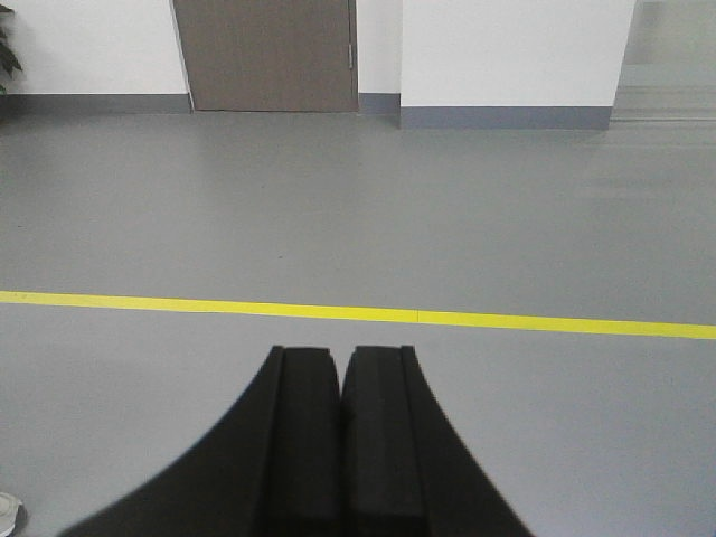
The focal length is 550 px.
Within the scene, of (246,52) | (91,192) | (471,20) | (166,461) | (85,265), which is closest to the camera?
(166,461)

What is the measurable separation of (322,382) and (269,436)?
0.121 feet

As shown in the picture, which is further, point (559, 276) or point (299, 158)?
point (299, 158)

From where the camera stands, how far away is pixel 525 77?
8.191 ft

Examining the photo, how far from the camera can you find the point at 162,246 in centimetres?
185.4

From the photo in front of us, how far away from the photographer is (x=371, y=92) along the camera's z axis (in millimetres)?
2854

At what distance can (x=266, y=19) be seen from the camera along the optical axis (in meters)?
2.740

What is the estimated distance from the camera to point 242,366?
135.3cm

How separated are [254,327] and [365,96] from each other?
1.733 meters

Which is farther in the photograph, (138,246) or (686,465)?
(138,246)

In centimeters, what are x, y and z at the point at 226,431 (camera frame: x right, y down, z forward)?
(-2.3, 3.6, 10.6)

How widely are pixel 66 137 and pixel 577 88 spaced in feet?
8.094

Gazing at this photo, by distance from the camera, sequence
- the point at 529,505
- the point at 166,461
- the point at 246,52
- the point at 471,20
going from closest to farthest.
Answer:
the point at 529,505 < the point at 166,461 < the point at 471,20 < the point at 246,52

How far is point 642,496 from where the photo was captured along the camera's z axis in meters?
1.020

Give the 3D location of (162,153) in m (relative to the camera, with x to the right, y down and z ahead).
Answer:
(-0.839, -0.409, 2.564)

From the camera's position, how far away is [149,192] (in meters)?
2.213

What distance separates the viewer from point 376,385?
0.119 meters

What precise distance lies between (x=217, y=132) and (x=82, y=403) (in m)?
1.748

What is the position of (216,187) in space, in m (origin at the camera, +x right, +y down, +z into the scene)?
(-0.515, -0.221, 2.225)

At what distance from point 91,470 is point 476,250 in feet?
3.931

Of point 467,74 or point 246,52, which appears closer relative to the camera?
point 467,74

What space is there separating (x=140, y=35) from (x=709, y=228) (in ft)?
8.703

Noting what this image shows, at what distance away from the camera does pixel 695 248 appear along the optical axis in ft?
5.551
